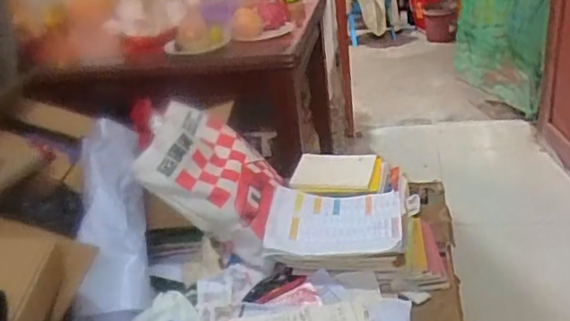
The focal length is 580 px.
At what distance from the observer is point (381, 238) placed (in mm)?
1253

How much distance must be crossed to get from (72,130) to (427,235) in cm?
107.5

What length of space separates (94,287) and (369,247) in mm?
579

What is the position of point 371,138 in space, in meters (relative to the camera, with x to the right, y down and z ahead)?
(0.443, -0.111, 2.948)

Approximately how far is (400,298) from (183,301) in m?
0.464

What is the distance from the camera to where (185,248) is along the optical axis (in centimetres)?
144.8

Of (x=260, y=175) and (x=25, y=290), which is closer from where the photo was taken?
(x=25, y=290)

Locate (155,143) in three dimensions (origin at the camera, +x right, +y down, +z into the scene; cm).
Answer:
(-31.5, -4.1, 141.0)

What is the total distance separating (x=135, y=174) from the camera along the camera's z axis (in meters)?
1.313

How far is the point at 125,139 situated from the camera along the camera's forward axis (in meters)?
1.451

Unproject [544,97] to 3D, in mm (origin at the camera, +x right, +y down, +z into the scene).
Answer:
(1136, -275, 2500)

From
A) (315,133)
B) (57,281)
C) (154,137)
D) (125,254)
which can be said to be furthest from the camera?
(315,133)

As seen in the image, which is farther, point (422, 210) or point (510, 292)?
point (510, 292)

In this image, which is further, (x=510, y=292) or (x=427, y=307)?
(x=510, y=292)

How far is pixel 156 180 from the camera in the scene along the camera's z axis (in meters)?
1.312

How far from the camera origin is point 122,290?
1.230m

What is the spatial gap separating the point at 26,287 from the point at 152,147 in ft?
1.377

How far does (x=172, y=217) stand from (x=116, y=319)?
29.1 centimetres

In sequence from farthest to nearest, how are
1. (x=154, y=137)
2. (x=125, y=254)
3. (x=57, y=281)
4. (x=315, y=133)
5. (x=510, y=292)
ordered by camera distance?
(x=315, y=133), (x=510, y=292), (x=154, y=137), (x=125, y=254), (x=57, y=281)

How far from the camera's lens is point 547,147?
2538 millimetres

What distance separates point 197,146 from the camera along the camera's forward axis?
4.786 ft

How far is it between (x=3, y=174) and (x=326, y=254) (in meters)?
0.781

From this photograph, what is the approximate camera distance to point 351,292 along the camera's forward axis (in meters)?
1.234
